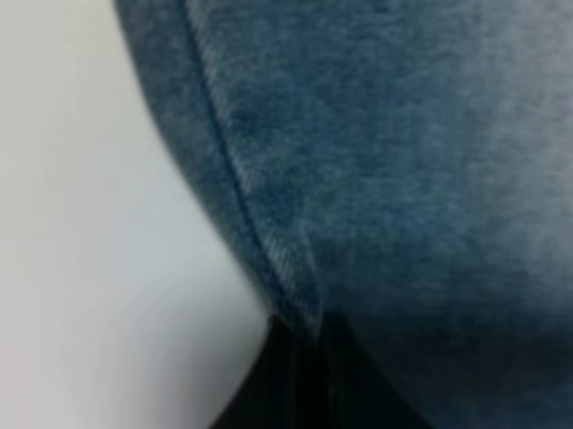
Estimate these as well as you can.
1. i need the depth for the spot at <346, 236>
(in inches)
4.5 in
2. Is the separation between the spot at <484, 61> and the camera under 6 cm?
nope
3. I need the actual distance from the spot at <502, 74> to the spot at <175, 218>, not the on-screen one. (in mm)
71 mm
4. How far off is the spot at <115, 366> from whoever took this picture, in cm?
12.8 cm
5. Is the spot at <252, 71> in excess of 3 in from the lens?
yep
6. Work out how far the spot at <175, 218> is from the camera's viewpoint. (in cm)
11.5 cm
